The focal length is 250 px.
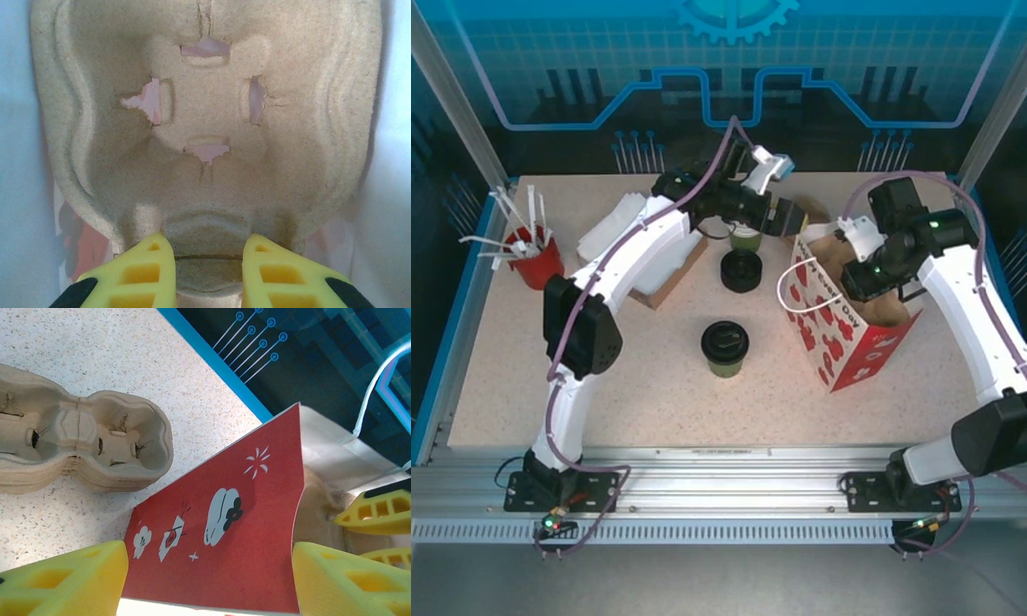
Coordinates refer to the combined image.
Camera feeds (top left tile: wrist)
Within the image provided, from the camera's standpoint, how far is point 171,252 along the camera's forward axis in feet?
0.249

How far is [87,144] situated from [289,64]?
0.247ft

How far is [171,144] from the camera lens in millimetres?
112

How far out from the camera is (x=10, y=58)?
0.070 m

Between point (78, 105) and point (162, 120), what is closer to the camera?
point (78, 105)

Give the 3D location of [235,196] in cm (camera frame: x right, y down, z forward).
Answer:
(1.1, 1.5, 9.5)

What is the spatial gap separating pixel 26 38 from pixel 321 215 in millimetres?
109

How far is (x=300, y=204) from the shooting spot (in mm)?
89

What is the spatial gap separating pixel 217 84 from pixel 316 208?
2.43 inches

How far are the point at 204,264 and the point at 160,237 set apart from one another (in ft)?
0.061

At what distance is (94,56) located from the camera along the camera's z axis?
0.084m

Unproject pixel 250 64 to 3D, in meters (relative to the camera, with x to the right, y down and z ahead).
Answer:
(0.018, -0.037, 0.100)

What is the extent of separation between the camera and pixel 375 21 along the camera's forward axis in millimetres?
72

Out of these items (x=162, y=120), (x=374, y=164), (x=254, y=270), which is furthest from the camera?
(x=162, y=120)

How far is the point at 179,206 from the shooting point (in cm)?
9.0

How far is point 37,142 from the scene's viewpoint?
8.6 centimetres
